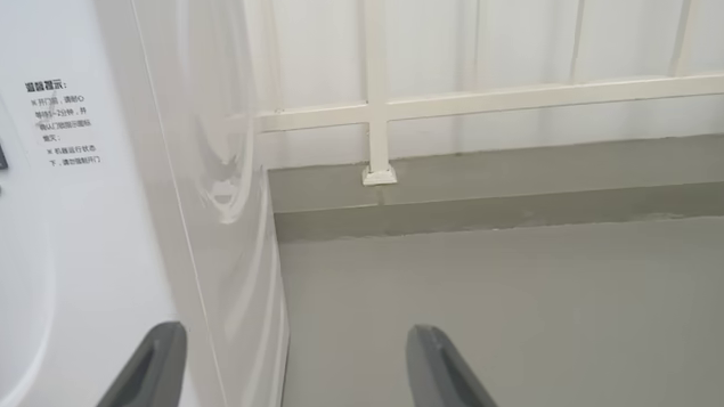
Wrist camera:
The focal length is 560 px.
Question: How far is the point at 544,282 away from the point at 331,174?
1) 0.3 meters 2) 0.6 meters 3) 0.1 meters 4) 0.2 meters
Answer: 2

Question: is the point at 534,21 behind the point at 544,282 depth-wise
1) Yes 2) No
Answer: 1

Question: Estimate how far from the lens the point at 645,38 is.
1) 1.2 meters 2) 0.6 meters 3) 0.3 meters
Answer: 1

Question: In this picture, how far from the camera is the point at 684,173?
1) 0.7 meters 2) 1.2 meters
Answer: 2

